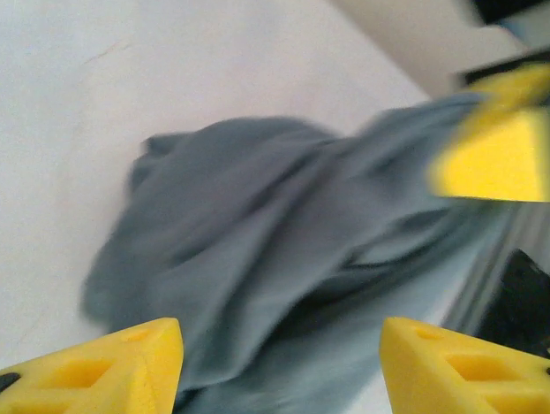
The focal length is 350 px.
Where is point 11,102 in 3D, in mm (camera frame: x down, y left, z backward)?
(-97, 244, -319)

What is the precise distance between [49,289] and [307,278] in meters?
0.22

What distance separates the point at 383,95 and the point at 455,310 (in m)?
0.33

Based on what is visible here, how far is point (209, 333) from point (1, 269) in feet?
0.64

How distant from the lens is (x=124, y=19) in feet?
1.38

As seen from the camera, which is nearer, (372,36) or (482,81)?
(482,81)

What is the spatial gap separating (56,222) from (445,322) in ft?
1.31

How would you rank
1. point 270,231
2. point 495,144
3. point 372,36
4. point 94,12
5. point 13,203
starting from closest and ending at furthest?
1. point 495,144
2. point 270,231
3. point 13,203
4. point 94,12
5. point 372,36

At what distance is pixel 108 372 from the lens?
0.216 ft

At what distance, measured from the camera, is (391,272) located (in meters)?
0.16

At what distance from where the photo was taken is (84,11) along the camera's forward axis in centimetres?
40.3

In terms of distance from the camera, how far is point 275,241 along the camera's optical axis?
152mm

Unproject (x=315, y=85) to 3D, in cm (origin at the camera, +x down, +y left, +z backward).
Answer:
(-17.4, -5.8, -49.7)

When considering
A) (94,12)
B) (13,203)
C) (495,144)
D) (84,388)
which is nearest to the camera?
(84,388)

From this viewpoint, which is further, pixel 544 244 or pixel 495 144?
pixel 544 244

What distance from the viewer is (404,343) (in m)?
0.08

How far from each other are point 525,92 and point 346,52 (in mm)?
484

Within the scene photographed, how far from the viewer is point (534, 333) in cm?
38.7

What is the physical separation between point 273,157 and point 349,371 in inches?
4.38

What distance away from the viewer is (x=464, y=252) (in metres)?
0.15

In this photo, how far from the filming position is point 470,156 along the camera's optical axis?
0.13 metres

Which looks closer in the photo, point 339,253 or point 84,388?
point 84,388

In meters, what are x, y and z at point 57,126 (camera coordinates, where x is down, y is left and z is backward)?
(-0.076, 0.205, -0.324)
